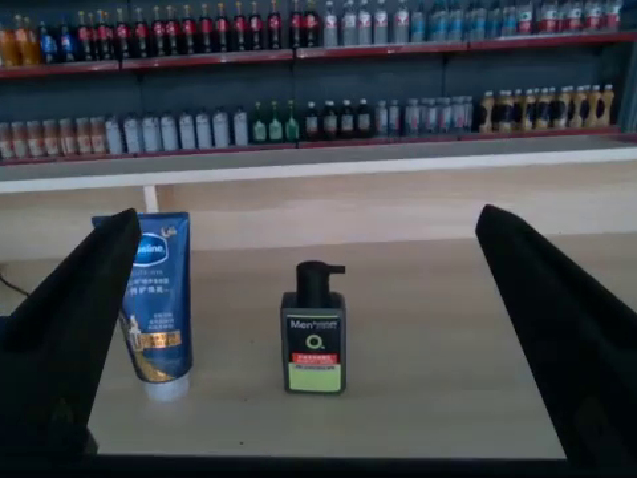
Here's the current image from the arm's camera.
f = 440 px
i need the depth for the pump bottle
In mm, please. 400
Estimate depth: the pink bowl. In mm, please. not in the image
Point (413,294) or point (600,255): which one is nearer the camera? point (413,294)
